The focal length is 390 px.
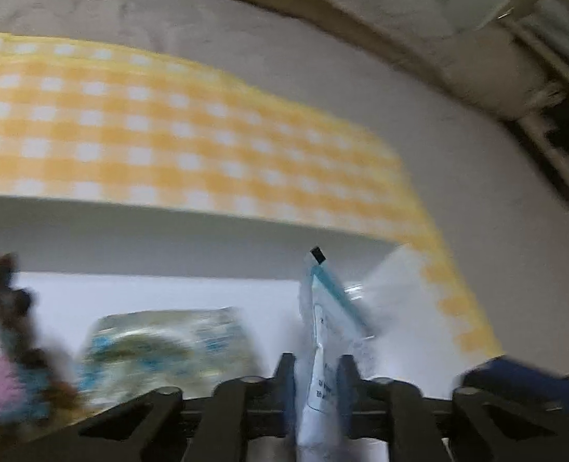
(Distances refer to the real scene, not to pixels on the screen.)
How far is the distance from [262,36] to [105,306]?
528 mm

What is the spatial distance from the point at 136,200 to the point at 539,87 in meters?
1.516

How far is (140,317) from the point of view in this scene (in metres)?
0.133

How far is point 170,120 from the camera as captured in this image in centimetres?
30.3

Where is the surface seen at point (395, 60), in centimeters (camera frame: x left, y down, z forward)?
(-26.4, -43.2, 87.4)

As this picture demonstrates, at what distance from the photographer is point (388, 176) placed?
45.0 cm

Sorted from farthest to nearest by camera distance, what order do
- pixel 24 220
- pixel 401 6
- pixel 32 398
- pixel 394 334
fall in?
pixel 401 6 → pixel 394 334 → pixel 24 220 → pixel 32 398

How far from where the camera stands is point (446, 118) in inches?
32.44

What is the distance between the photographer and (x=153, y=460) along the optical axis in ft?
0.217

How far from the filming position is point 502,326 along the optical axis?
378 millimetres

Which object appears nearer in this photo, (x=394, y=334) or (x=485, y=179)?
(x=394, y=334)

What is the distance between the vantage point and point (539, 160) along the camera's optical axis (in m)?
1.141

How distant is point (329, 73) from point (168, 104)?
14.11 inches

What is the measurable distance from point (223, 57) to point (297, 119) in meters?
0.130

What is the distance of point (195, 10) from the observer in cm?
51.8

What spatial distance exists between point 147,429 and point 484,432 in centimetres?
7.2

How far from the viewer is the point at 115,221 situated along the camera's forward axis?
0.171 m

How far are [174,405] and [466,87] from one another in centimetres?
119.3

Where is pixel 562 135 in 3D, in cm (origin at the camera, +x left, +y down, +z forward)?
(-102.0, -39.4, 114.5)

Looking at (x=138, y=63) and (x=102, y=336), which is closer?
(x=102, y=336)

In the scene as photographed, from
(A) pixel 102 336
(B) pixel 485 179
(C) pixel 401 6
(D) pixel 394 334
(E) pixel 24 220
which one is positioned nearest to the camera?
(A) pixel 102 336

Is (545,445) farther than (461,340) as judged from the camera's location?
No

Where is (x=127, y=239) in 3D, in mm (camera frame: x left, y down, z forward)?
(78, 3, 180)
